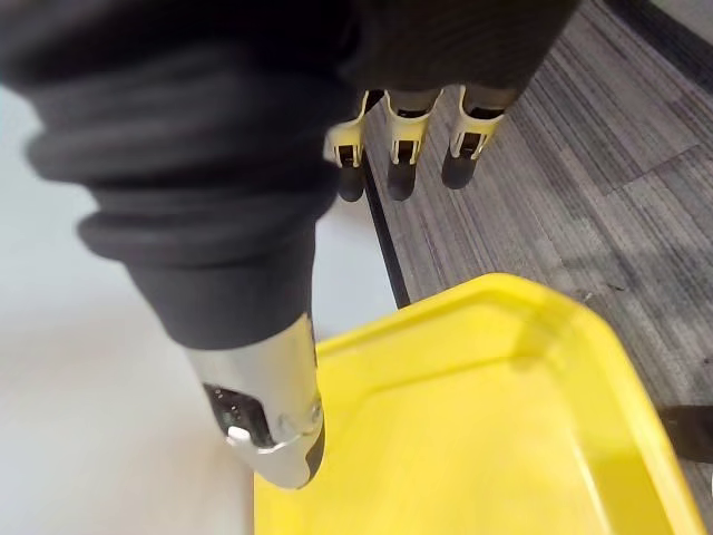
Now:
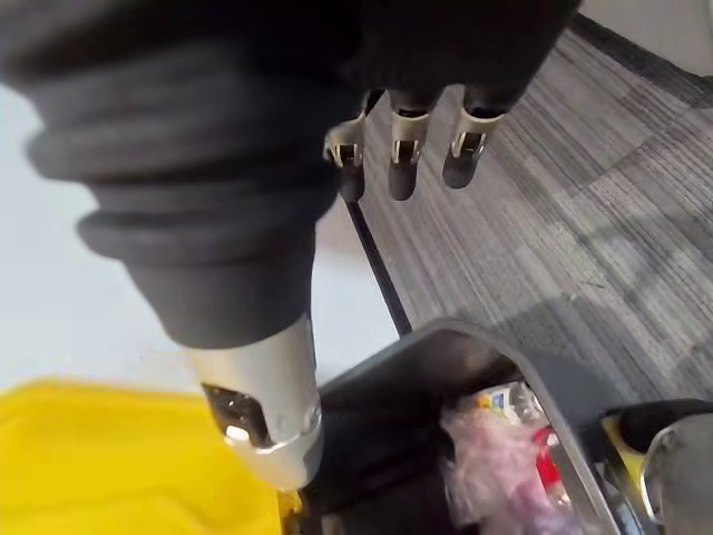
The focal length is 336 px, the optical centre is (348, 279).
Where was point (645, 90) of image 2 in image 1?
[697, 98]
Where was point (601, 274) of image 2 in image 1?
[621, 277]
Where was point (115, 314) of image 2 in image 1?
hidden
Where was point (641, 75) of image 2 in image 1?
[695, 82]
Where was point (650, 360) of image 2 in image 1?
[658, 368]
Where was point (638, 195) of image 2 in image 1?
[673, 202]
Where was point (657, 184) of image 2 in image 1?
[694, 194]
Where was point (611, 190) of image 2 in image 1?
[646, 193]
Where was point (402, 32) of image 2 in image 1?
on the gripper
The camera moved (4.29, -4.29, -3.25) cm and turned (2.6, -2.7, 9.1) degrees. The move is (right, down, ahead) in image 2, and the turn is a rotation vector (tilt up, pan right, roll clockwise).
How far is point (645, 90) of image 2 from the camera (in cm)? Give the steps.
Same point in image 1: (697, 98)
Lens distortion: too large to triangulate
Depth by eye ≈ 53.9 cm
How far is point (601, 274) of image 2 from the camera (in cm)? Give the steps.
Same point in image 1: (621, 277)
Lens distortion: small
With the camera's turn undone = (621, 277) rotated by (-2.6, 2.7, -9.1) degrees = (645, 246)
Parallax in x = 645 - 601 = 44 px
Pixels from centre = 645 - 348 = 297 px
Depth = (focal length · move right - pixels from centre · move ahead) / parallax = (336 · 4.29 - 297 · (-3.25)) / 44 = (1441.44 - (-965.25)) / 44 = 2406.69 / 44 = 54.7 cm
